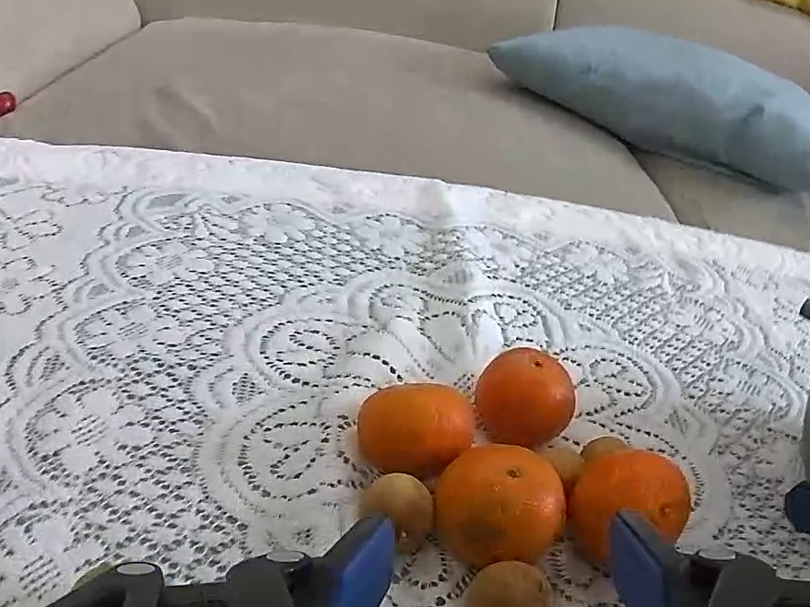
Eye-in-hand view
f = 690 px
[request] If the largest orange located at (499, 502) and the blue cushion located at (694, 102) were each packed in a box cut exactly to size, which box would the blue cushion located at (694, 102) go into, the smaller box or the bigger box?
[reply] the bigger box
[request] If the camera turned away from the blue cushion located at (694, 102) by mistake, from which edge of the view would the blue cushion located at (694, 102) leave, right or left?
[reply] right
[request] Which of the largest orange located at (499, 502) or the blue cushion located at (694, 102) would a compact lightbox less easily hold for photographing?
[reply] the blue cushion
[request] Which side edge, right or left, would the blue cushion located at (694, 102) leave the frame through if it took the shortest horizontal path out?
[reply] right
